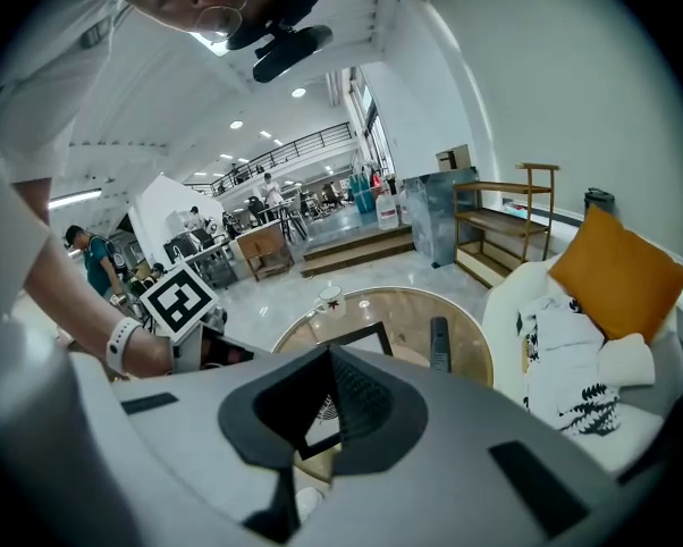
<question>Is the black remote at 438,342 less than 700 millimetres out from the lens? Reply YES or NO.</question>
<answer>YES</answer>
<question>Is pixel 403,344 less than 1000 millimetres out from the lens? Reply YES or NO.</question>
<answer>YES</answer>
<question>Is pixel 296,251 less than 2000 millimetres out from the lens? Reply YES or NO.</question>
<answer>NO</answer>
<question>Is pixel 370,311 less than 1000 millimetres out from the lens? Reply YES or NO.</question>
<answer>YES</answer>
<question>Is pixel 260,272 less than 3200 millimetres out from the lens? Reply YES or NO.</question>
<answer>YES</answer>
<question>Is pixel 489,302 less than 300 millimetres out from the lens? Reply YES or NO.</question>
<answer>NO</answer>
